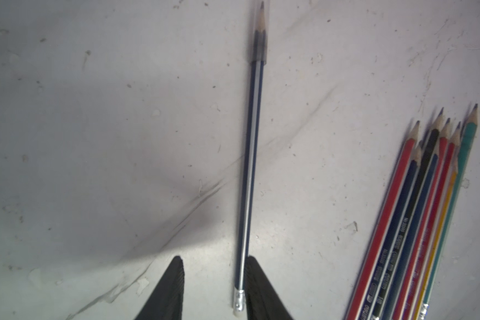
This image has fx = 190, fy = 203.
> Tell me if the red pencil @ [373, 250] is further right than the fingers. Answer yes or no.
Yes.
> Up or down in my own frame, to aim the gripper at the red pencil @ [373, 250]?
Down.
